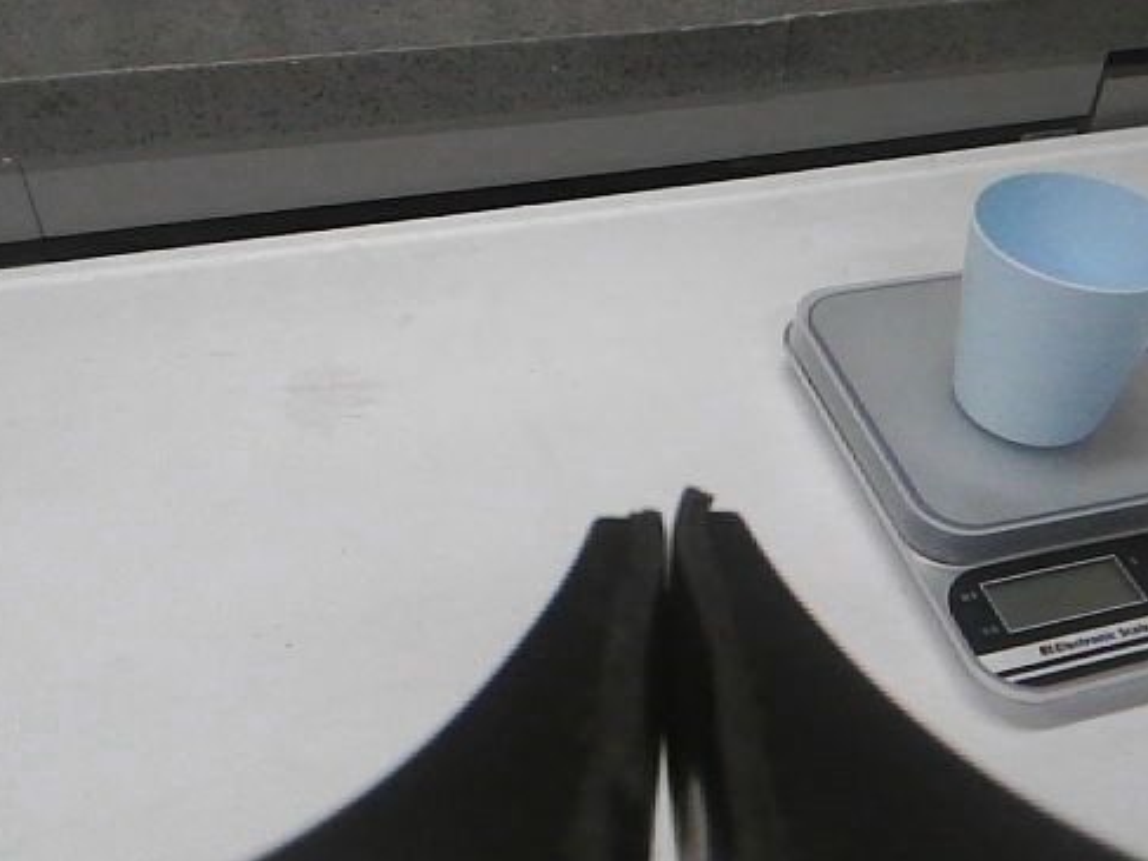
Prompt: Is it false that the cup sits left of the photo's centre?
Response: Yes.

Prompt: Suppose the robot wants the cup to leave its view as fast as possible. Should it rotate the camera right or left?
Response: Left.

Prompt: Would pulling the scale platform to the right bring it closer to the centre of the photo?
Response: No.

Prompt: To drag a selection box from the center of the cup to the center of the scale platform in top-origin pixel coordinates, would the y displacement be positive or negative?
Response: Positive.

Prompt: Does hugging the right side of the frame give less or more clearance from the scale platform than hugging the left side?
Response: Less.

